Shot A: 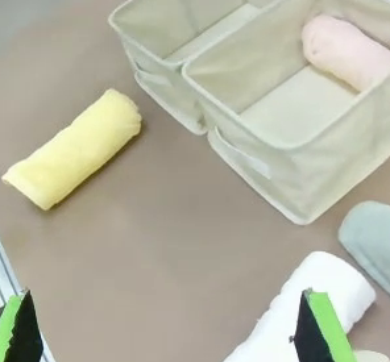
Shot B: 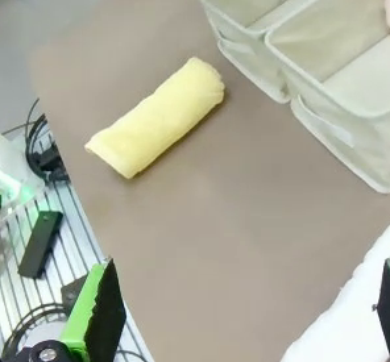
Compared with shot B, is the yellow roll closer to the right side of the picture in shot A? No
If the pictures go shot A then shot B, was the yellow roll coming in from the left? Yes
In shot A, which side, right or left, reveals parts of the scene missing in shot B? Right
